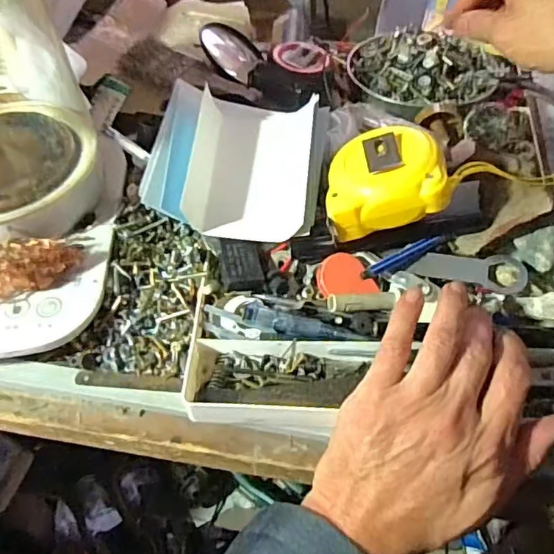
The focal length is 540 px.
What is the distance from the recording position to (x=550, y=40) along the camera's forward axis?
0.357m

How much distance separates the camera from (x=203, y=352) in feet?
1.133

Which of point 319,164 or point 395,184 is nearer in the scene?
point 395,184

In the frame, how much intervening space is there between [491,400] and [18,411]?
29.8 centimetres

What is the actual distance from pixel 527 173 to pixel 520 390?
0.601 feet

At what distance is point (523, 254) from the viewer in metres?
0.371

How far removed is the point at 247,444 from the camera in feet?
1.119

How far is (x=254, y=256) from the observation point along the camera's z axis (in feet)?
1.225

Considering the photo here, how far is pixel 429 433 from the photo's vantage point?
0.901ft

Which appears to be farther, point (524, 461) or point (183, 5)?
point (183, 5)

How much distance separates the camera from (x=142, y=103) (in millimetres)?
489

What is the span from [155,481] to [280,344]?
0.434 m

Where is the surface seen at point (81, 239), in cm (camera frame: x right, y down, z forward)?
(-14.3, -2.7, 39.4)

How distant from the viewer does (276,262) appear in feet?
1.250

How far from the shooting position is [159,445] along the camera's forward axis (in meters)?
0.345

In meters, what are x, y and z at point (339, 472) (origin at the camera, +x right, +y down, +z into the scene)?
(0.034, 0.108, 0.297)

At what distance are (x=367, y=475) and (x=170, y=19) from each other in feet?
1.646

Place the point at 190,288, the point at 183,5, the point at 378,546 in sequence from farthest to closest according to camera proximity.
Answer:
the point at 183,5, the point at 190,288, the point at 378,546

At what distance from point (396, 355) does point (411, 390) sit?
0.067 ft

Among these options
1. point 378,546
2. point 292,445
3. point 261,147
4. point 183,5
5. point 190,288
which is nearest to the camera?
point 378,546

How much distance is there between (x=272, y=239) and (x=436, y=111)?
7.39 inches

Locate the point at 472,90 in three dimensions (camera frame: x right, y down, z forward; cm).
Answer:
(17.2, -16.4, 47.3)
